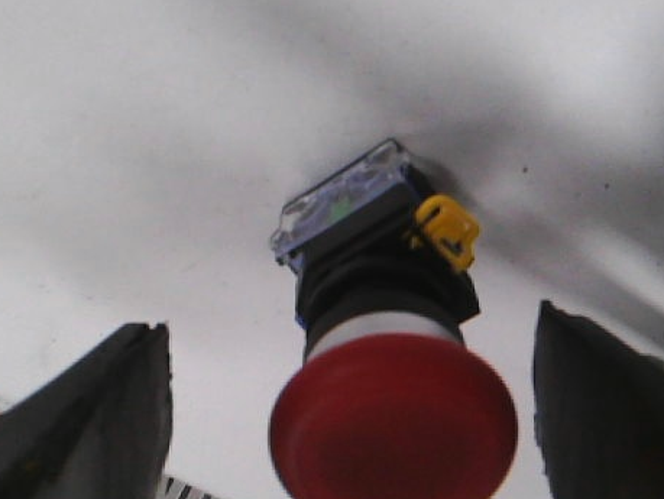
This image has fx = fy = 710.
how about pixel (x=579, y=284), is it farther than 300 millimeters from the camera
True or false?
False
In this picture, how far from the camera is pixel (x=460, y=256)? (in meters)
~0.140 meters
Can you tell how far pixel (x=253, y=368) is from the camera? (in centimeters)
~19.7 centimeters
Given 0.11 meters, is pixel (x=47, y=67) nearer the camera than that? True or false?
False
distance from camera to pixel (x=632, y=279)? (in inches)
~7.2 inches
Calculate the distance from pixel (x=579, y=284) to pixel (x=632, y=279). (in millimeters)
~14 millimeters
